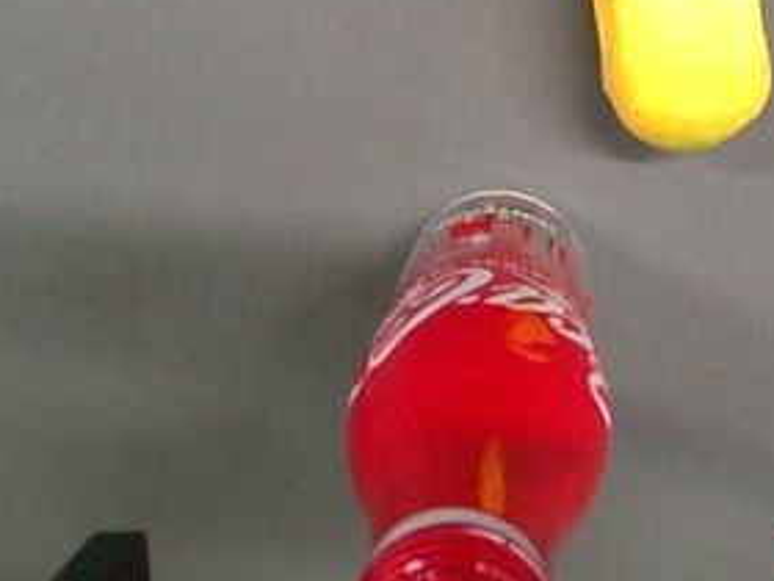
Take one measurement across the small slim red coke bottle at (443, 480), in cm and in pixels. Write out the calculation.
Real size: about 4.4 cm
Edge pixels: (356, 478), (599, 484)
Apparent size = sqrt((599 - 356)^2 + (484 - 478)^2) = 243 px
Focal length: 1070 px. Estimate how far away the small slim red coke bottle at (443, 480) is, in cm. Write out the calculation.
Depth = focal length * real size / apparent size = 1070 * 4.4 / 243 = 19.4 cm
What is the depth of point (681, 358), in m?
0.32
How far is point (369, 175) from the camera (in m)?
0.31
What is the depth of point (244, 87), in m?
0.30
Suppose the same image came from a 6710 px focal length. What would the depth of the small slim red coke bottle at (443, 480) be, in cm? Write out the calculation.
Depth = focal length * real size / apparent size = 6710 * 4.4 / 243 = 121.5 cm
